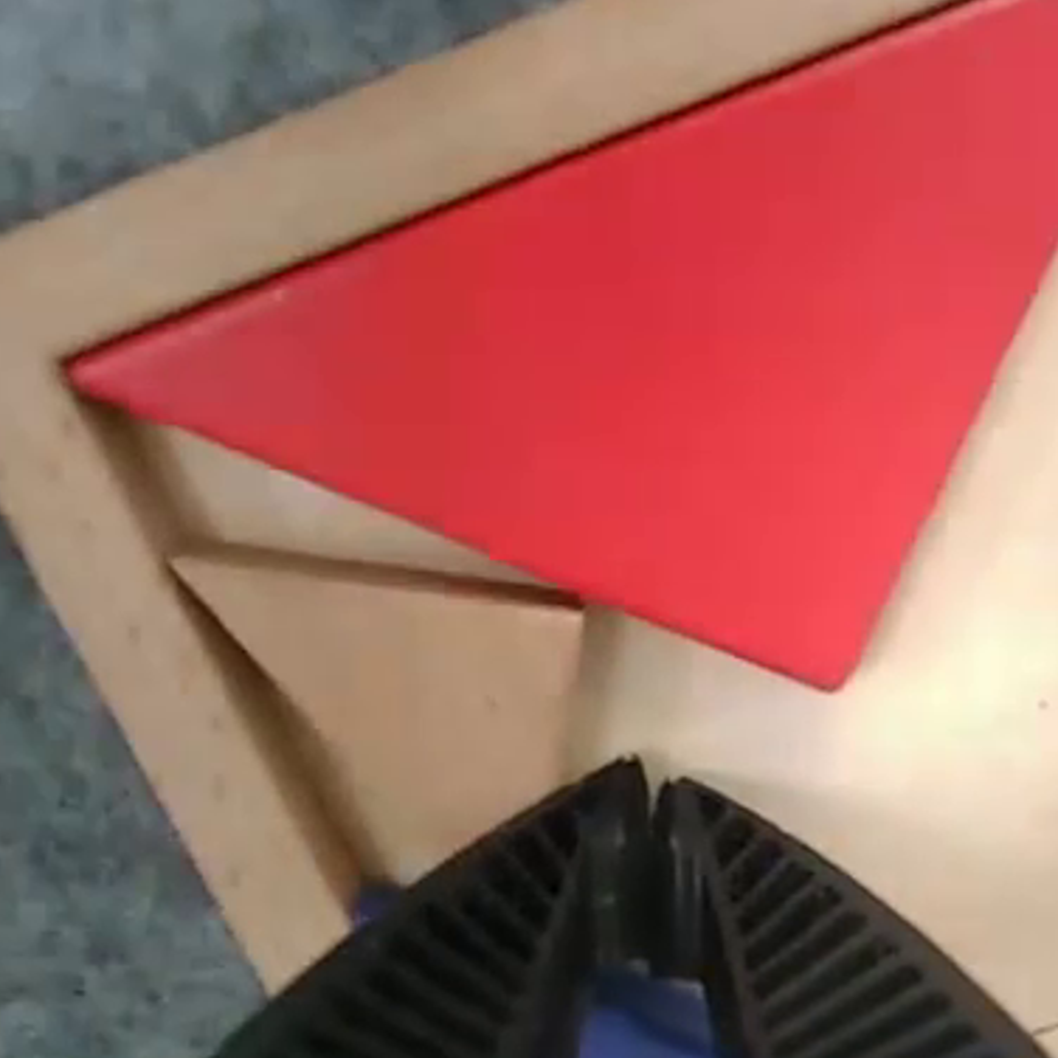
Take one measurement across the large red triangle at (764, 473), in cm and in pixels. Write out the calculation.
True size ≈ 5.1 cm
Edges: (626, 132), (846, 675)
Size in pixels = sqrt((846 - 626)^2 + (675 - 132)^2) = 586 px
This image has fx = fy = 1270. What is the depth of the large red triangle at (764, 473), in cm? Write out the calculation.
Depth = focal length * true size / size in pixels = 1270 * 5.1 / 586 = 11.1 cm
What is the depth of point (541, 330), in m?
0.109
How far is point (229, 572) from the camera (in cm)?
11.4
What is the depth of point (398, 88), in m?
0.103
